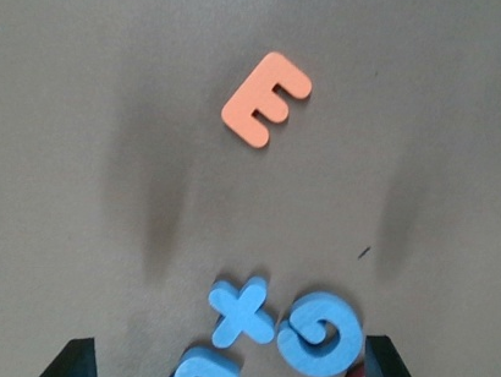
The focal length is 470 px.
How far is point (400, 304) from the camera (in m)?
0.19
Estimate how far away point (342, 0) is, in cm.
17.1
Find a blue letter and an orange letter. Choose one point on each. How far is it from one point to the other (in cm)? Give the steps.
Blue letter: at (320, 307), depth: about 18.0 cm
Orange letter: at (254, 96), depth: about 16.9 cm
Gap across the image: about 8.2 cm
Depth gap = 18.0 - 16.9 = 1.1 cm
Total distance = sqrt(gap across the image^2 + depth gap^2) = sqrt(8.2^2 + 1.1^2) = 8.3 cm
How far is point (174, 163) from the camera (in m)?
0.18
